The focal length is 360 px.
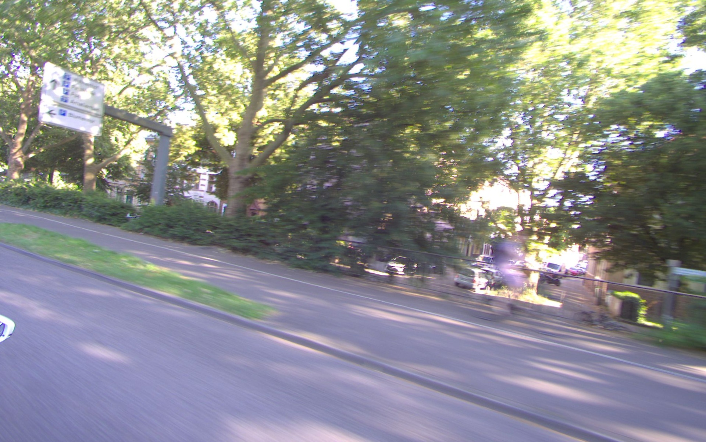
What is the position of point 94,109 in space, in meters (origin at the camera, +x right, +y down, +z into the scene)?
(-9.71, -4.36, 13.54)

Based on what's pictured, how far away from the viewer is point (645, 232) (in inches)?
730

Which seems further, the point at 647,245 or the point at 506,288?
the point at 647,245

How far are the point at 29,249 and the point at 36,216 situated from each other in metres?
12.1

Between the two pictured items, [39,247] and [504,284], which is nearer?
[504,284]

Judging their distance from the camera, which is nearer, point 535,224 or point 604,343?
point 604,343

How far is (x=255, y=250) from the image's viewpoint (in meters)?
12.1

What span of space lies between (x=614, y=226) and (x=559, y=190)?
9.65ft

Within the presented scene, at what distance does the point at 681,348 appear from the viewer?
6.77m

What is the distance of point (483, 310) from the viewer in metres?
7.11

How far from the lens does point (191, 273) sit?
8.28 m

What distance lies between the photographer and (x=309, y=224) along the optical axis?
1104 cm

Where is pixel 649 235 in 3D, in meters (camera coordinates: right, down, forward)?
(14.92, 0.22, 18.39)

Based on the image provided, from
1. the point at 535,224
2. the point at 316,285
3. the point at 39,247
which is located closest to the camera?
the point at 316,285

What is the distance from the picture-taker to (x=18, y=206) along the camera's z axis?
22257 millimetres

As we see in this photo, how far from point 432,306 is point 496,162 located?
5.80 m

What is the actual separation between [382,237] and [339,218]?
5.02ft

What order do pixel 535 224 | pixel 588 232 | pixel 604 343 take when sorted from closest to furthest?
pixel 604 343 → pixel 588 232 → pixel 535 224

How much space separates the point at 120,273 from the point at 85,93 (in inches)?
379

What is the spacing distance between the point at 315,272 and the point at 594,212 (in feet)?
41.9

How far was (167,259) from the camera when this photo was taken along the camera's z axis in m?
9.90

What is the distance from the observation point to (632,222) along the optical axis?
16.4 meters

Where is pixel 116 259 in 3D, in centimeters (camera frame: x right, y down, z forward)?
(-562, 64, 856)
